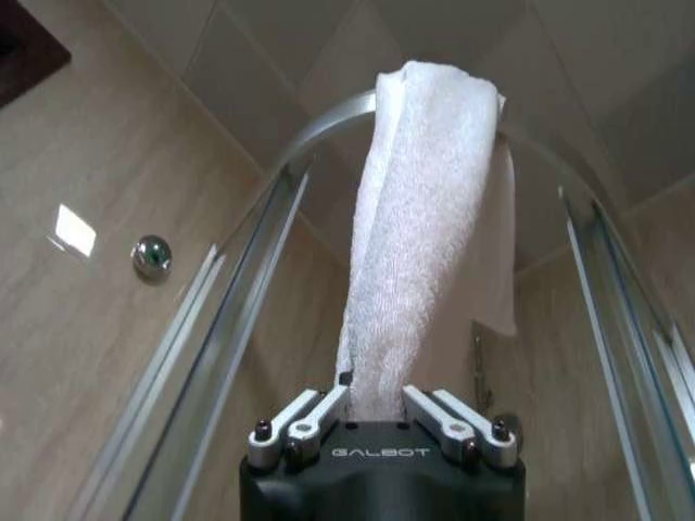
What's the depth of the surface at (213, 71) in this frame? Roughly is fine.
about 111 centimeters
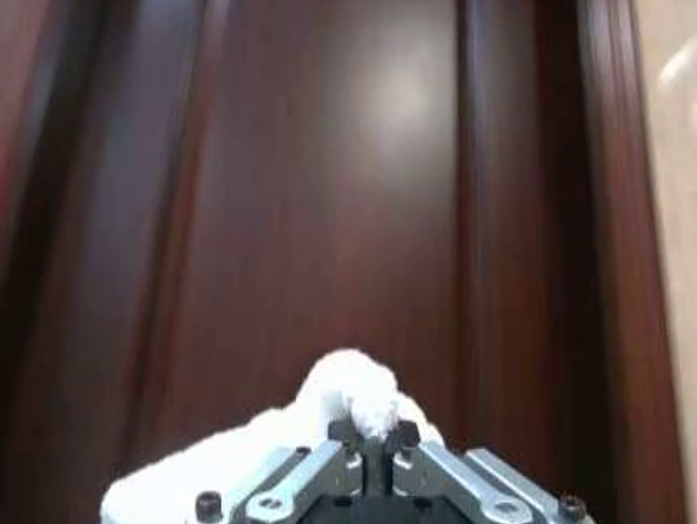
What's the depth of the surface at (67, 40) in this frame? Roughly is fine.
about 63 centimeters
